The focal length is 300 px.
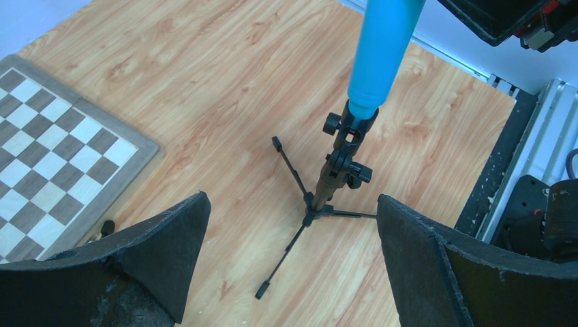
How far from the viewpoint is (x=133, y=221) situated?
384 millimetres

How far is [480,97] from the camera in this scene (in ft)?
1.60

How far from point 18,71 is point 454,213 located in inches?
26.19

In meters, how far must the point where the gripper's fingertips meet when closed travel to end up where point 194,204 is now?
0.05

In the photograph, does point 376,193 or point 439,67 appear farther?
point 439,67

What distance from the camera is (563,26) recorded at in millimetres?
127

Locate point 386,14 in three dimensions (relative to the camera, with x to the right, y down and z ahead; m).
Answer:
(0.054, -0.089, 0.172)

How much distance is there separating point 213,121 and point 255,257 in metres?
0.21

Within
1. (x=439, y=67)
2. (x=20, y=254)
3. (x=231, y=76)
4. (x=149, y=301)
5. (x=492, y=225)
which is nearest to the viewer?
(x=149, y=301)

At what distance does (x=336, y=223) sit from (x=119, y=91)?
385mm

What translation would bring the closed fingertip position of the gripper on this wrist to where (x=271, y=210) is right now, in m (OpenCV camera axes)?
(-0.029, 0.042, 0.251)

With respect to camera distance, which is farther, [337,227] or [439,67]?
[439,67]

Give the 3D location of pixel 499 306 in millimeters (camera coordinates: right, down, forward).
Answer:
(43, 29, 61)

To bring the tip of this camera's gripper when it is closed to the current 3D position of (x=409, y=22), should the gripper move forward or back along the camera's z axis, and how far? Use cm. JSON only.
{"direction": "forward", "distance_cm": 2.6}

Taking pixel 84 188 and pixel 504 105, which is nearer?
pixel 84 188

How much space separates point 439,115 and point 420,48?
0.451 feet

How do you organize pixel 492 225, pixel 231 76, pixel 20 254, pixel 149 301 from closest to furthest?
pixel 149 301, pixel 20 254, pixel 492 225, pixel 231 76

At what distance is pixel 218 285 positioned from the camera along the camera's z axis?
362 millimetres

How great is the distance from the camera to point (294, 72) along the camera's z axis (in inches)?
19.14

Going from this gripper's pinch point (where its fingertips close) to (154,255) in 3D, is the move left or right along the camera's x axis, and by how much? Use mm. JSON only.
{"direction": "left", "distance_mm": 42}

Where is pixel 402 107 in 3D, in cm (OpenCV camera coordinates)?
(17.4, -9.5, 47.3)

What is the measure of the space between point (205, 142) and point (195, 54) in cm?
16.4

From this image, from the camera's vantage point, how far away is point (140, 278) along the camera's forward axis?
0.08 meters

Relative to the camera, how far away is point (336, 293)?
36.6 centimetres

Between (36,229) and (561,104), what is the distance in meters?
0.79

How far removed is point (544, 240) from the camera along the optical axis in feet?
1.00

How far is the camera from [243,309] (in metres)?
0.35
